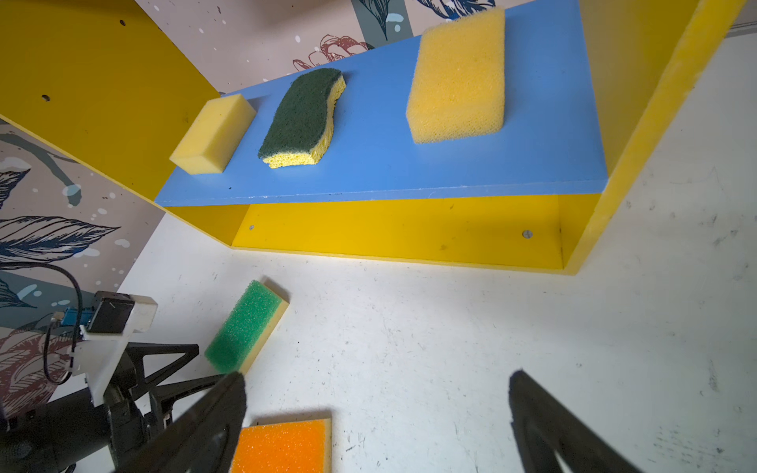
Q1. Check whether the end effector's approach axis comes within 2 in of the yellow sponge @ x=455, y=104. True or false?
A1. False

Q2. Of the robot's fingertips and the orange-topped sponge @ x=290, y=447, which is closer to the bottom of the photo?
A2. The orange-topped sponge @ x=290, y=447

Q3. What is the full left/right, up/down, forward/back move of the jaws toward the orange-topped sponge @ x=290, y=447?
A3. 3.5 in to the left, 8.7 in down and 3.5 in forward

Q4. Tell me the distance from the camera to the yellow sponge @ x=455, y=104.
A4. 7.5 in

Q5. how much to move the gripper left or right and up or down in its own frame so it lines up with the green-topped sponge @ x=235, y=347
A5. 7.4 in to the left and 8.0 in down

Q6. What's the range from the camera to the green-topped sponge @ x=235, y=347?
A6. 14.1 in

